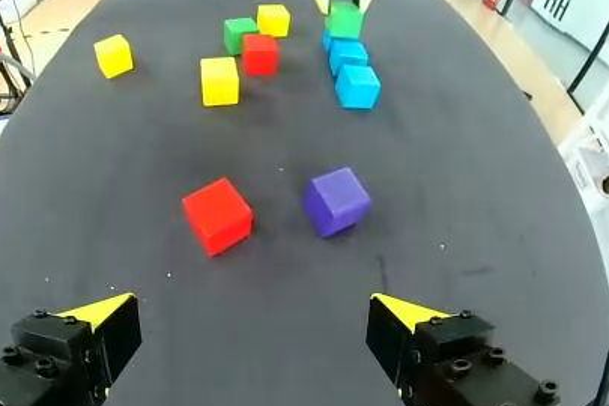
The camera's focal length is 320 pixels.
Operator: The green cube at pixel [241, 26] stays put while the red cube at pixel [217, 212] is moved to it. Is that move closer to the camera or farther from the camera?
Robot: Farther
Operator: What horizontal direction, left or right, takes the purple cube at pixel [337, 199] to the green cube at pixel [241, 26] in this picture?
Robot: Left
Operator: Would you say the green cube at pixel [241, 26] is closer to the viewer than the purple cube at pixel [337, 199], or farther from the viewer?
Robot: Farther
Operator: From the camera's view, to reach the purple cube at pixel [337, 199], which way must the red cube at pixel [217, 212] travel horizontally?
Robot: Right
Operator: If you use the yellow cube at pixel [220, 74] as a reference, is the purple cube at pixel [337, 199] on the left or the right in the photo?
Robot: Right
Operator: Relative to the green cube at pixel [241, 26], is the purple cube at pixel [337, 199] up or down in the image?
Robot: Down
Operator: Is the yellow cube at pixel [220, 74] less wide than 4 cm? Write 1 for yes and 0 for no.
Robot: 1
